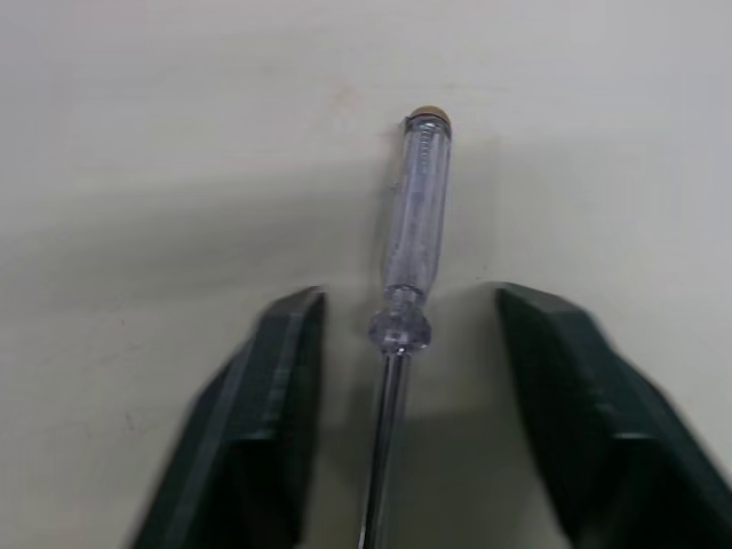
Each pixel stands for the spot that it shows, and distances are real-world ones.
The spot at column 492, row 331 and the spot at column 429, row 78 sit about 8.1 centimeters from each other.
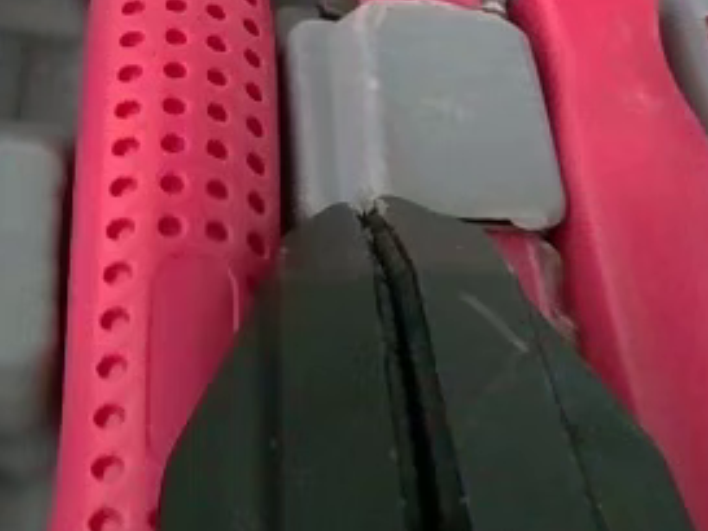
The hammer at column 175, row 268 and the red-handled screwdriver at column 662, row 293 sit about 4.9 centimeters from each other.
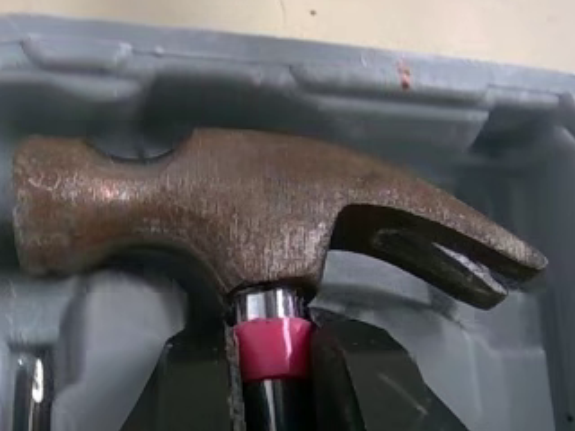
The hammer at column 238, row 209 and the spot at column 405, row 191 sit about 2.4 centimeters from each other.
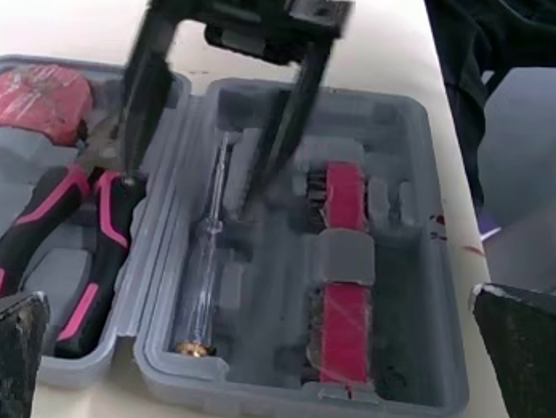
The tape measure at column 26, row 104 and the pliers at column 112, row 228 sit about 9.8 centimeters from each other.
